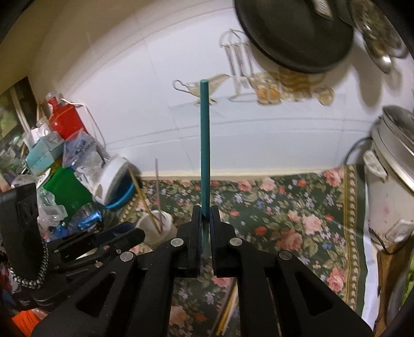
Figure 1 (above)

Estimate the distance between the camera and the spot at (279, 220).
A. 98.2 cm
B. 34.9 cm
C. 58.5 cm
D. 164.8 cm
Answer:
B
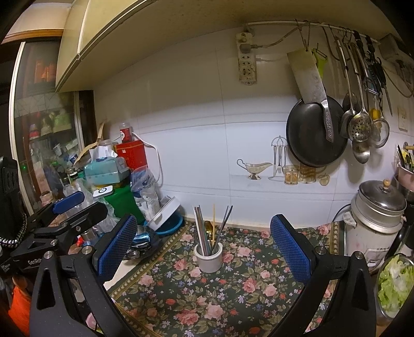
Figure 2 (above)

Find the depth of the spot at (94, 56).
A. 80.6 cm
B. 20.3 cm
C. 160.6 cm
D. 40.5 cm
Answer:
D
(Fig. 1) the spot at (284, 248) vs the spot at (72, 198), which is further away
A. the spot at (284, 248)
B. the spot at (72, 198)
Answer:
B
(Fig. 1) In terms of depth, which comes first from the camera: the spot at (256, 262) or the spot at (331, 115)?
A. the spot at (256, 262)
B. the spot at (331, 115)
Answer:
A
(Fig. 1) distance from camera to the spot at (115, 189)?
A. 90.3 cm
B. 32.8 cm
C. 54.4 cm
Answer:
C
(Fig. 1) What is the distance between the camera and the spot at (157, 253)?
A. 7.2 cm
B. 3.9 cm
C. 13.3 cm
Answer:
A
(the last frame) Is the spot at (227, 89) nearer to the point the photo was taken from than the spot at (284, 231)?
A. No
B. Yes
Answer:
A
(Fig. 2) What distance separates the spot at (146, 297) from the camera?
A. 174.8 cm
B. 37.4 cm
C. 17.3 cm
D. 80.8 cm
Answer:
B
